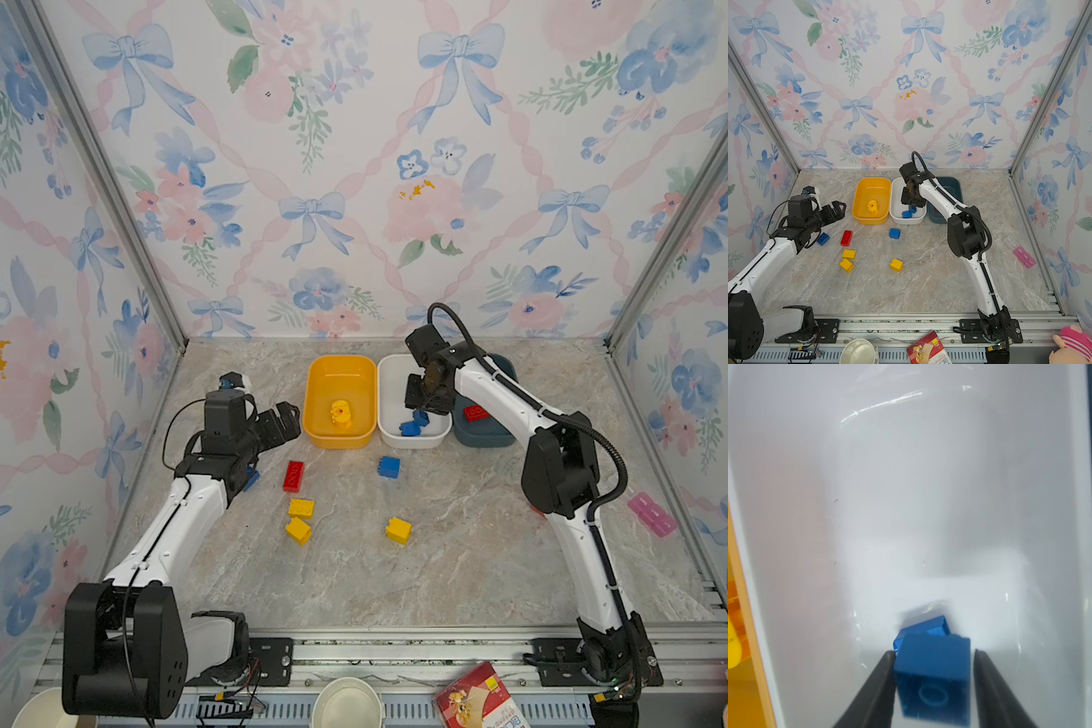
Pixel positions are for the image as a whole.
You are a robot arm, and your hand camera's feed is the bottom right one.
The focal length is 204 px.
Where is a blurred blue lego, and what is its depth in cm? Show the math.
Pixel: (933, 675)
Opposite edges: (895, 679), (969, 680)
Size in the image = sqrt((969 - 895)^2 + (680 - 679)^2) = 74 px
Real size: about 2.9 cm
Distance from the camera = focal length * real size / size in the image = 204 * 2.9 / 74 = 8.0 cm
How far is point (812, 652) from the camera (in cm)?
13.7
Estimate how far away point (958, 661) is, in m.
0.08
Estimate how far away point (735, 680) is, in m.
0.20
